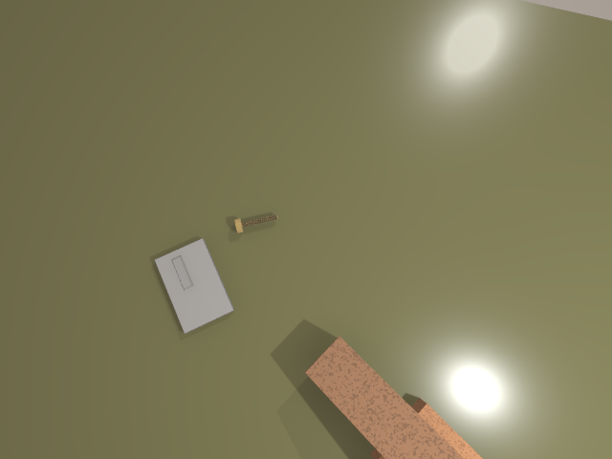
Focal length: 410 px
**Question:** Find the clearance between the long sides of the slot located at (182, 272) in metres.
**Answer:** 0.011

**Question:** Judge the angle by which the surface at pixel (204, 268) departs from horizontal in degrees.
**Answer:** 0

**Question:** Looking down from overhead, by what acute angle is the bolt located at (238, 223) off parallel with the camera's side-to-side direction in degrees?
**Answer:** 14

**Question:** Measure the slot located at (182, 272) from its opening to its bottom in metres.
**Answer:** 0.003

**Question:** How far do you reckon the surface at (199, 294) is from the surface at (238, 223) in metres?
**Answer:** 0.080

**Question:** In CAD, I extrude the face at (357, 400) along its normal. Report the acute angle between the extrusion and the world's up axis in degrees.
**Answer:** 15

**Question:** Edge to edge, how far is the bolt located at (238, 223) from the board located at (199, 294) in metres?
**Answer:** 0.035

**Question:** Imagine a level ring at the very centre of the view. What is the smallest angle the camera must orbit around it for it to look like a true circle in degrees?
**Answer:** 10

